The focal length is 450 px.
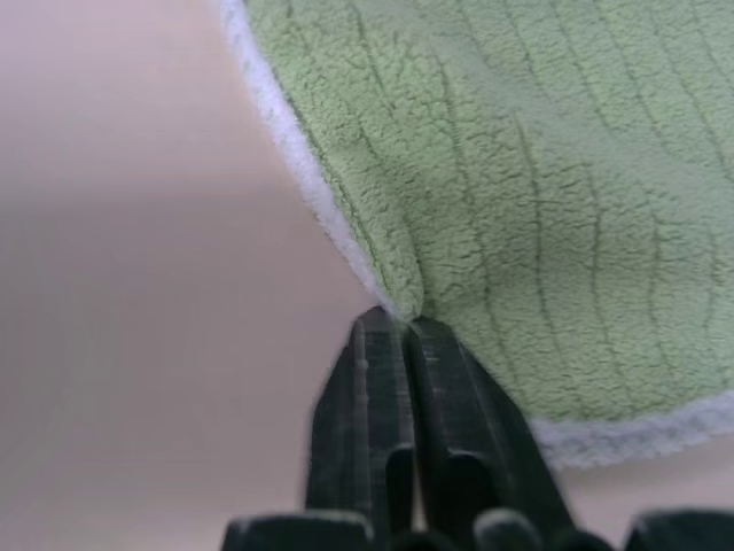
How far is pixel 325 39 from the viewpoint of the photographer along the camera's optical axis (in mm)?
93

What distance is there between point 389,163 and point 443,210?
0.048ft

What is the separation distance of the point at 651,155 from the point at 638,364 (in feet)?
0.153

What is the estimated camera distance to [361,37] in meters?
0.092

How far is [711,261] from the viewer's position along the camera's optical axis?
9.5cm

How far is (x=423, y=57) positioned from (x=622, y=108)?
4.9 centimetres

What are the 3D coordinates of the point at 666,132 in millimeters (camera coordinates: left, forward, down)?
(-71, 104, -33)

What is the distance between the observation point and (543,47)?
10.6 cm

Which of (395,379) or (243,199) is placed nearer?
(395,379)

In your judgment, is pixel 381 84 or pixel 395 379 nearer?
pixel 395 379

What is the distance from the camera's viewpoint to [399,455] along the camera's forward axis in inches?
2.37

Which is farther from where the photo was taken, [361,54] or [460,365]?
[361,54]

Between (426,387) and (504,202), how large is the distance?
0.044 meters

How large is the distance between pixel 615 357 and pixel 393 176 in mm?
59

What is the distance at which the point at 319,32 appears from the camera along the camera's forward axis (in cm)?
9.3

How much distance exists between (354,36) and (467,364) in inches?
2.71

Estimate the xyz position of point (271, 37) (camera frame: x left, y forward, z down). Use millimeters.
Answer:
(19, 92, -49)

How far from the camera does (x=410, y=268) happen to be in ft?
0.299

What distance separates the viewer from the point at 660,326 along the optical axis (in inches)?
3.71

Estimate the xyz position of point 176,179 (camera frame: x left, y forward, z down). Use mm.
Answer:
(43, 105, -22)

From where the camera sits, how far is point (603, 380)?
9.1 cm
